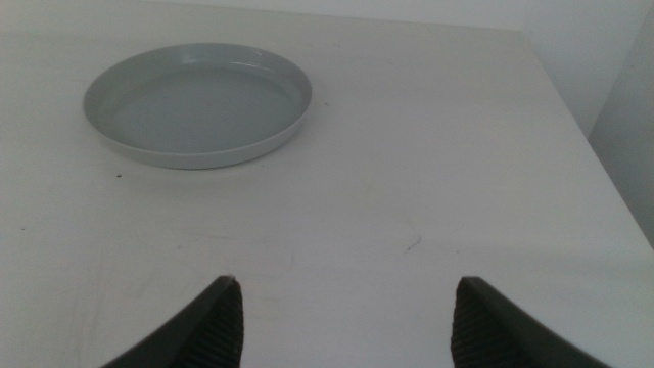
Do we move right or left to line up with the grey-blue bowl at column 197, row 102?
Left
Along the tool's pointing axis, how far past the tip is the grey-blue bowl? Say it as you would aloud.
Thirty-one centimetres
